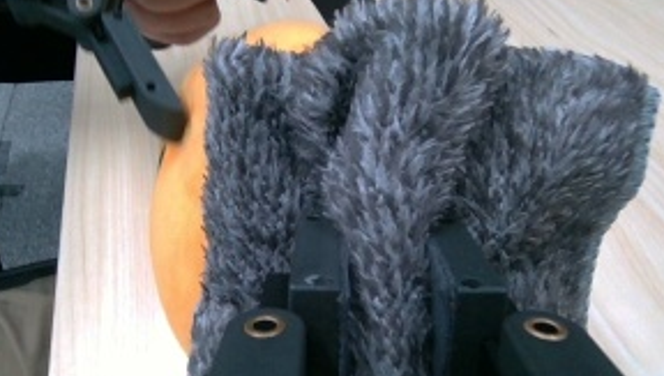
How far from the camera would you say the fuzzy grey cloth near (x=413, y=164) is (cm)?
That's 8.7cm.
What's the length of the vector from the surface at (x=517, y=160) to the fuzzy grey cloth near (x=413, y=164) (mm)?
approx 22mm
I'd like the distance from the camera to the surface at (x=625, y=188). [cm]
Roughly 9.8cm.
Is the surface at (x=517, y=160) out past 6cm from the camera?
yes
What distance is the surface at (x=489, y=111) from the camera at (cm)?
Around 9.7cm.
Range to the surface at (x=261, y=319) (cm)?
Somewhere near 7.1cm.
